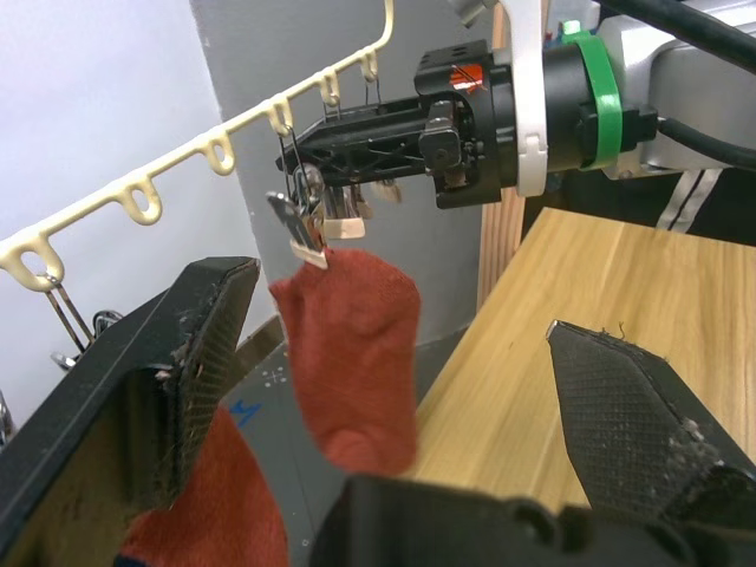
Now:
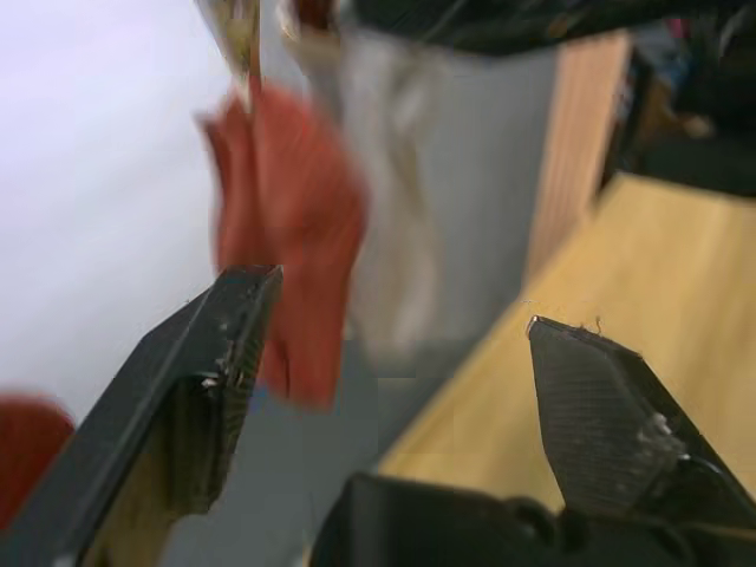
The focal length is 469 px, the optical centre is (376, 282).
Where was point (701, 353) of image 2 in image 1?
hidden
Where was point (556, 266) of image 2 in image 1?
[499, 288]
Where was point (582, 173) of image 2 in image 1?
[512, 210]
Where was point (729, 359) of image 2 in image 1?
hidden
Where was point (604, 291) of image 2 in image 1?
[536, 306]
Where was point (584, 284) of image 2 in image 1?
[520, 302]
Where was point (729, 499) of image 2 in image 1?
on the gripper
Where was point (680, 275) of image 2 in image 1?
[590, 289]
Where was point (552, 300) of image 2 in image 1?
[498, 317]
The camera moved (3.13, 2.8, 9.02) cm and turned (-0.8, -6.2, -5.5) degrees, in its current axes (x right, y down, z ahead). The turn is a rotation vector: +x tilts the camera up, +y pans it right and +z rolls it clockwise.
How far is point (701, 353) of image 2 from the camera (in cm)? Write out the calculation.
Match in image 1: hidden, so can't triangulate
Depth by eye ≈ 29.2 cm
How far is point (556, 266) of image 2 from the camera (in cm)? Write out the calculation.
Match in image 1: (499, 288)
Lens distortion: small
Without the rotation = (499, 288) rotated by (0.8, 6.2, 5.5) degrees = (554, 296)
Disparity in y = 296 - 266 = 30 px
Pixels from centre = 296 - 282 = 14 px
Depth = (focal length · move down - pixels from centre · move ahead) / disparity = (469 · 2.8 - 14 · 9.02) / 30 = (1313.2 - 126.28) / 30 = 1186.92 / 30 = 39.6 cm
